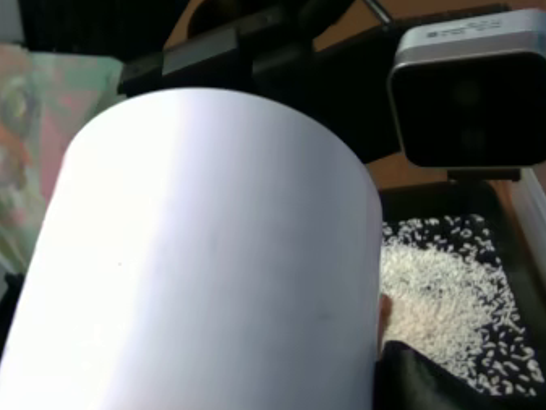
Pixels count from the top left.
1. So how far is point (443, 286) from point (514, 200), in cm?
Best guess: 12.7 centimetres.
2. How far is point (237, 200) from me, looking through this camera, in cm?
8.4 centimetres.
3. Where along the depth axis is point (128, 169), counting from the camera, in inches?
I'd say 3.3 inches.
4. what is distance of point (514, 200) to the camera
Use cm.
Somewhere near 59.1 centimetres.
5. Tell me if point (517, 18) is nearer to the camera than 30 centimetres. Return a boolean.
True
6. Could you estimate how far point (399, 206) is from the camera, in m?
I'd say 0.634 metres.
